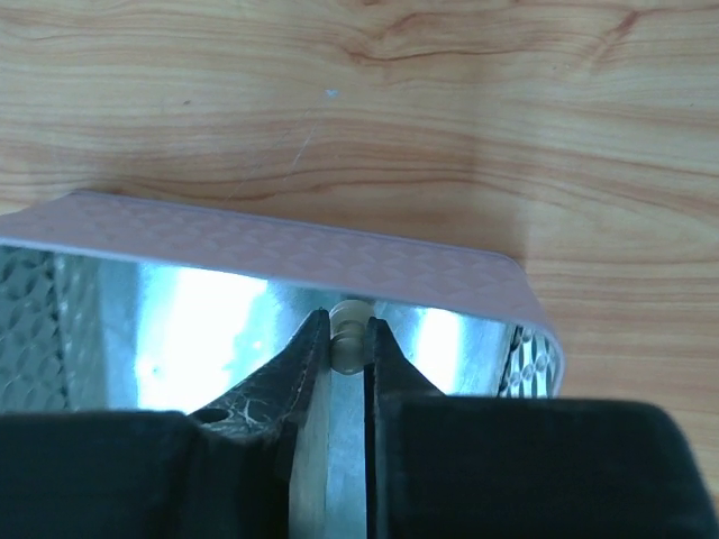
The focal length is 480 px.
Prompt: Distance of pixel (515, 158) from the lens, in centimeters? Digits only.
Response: 15

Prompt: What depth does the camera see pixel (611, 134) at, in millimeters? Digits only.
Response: 146

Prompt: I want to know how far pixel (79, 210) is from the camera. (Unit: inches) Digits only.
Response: 6

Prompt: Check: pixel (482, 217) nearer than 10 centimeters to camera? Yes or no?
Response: no

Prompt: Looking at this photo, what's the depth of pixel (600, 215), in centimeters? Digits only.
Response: 16

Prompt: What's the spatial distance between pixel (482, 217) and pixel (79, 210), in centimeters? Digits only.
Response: 13

